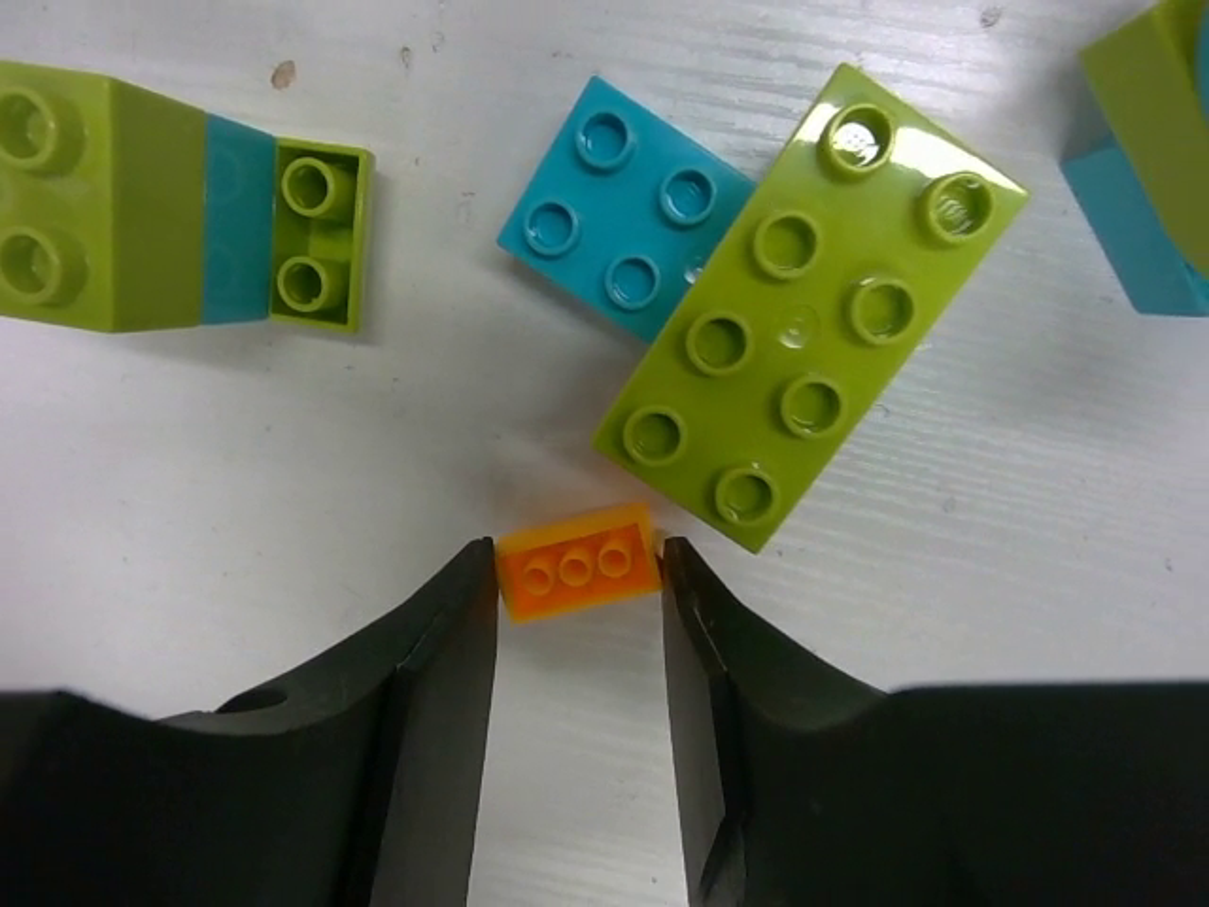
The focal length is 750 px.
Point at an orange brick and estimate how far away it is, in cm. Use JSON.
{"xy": [594, 558], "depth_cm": 14.3}
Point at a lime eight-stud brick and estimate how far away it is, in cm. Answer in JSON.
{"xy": [875, 212], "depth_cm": 10.1}
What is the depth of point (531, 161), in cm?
14.1
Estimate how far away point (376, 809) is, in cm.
6.7
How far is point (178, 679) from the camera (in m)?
0.175
